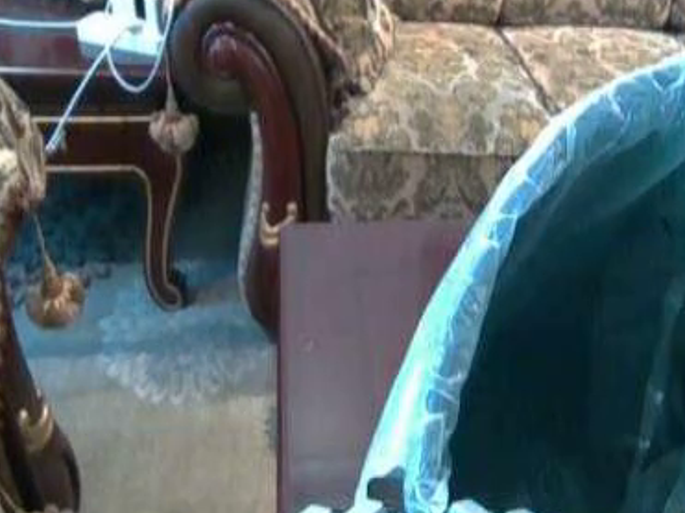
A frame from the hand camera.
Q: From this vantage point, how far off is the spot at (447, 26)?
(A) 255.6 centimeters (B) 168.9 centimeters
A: B
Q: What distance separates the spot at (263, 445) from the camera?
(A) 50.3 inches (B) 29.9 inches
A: A
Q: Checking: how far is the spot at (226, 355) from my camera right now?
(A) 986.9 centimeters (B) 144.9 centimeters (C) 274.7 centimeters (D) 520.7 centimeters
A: B
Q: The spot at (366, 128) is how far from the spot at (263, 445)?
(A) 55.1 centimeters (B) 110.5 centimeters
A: A
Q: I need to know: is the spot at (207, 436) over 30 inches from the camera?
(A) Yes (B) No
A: A
